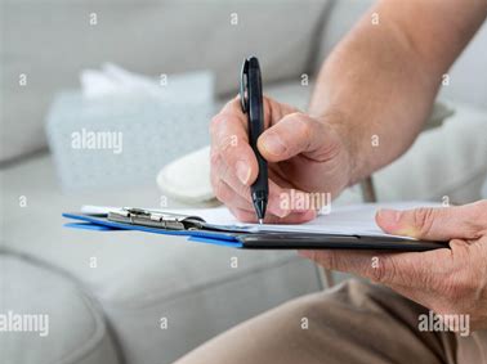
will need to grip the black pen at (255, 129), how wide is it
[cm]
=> roughly 1.1 centimetres
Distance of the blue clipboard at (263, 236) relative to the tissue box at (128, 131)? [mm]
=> roughly 918 millimetres
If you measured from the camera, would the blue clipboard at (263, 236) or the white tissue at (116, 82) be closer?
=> the blue clipboard
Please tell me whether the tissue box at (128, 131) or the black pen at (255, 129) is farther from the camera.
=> the tissue box
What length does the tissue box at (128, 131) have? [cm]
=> roughly 22.8 centimetres
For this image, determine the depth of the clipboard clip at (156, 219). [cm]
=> roughly 101.7 centimetres
